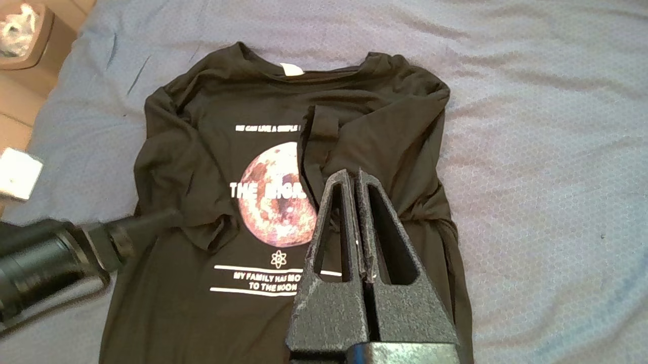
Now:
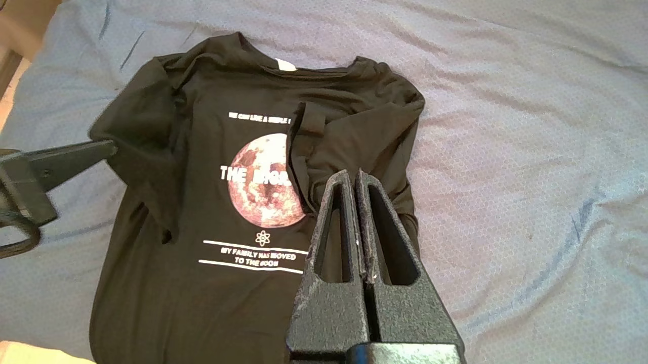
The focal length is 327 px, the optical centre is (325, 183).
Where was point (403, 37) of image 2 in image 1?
[417, 26]
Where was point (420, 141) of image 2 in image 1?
[449, 136]
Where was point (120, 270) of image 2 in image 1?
[128, 304]
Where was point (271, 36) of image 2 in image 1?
[275, 44]
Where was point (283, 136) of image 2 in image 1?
[294, 145]
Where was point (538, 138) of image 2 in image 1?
[594, 118]
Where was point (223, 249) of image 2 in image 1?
[235, 275]
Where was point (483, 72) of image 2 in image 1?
[514, 52]
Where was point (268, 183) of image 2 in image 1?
[281, 197]
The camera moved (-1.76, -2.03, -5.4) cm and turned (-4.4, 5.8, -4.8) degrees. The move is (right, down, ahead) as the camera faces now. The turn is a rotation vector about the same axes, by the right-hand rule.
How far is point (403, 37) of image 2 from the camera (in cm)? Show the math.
In image 1: (417, 26)
Lens distortion: small
With the camera's turn undone = (417, 26) rotated by (4.4, -5.8, 4.8) degrees = (399, 6)
Parallax in y = 6 - 37 = -31 px
Pixels from centre = 6 - 183 = -177 px
Depth = (focal length * move down - pixels from centre * move ahead) / parallax = (327 * (-2.03) - (-177) * (-5.4)) / (-31) = (-663.81 - 955.8) / (-31) = -1619.61 / (-31) = 52.2 cm
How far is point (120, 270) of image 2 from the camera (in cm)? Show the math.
In image 1: (128, 304)
Lens distortion: small
With the camera's turn undone = (128, 304) rotated by (4.4, -5.8, 4.8) degrees = (76, 265)
Parallax in x = 76 - 120 = -44 px
Pixels from centre = 76 - 325 = -249 px
Depth = (focal length * move right - pixels from centre * move ahead) / parallax = (327 * (-1.76) - (-249) * (-5.4)) / (-44) = (-575.52 - 1344.6) / (-44) = -1920.12 / (-44) = 43.6 cm
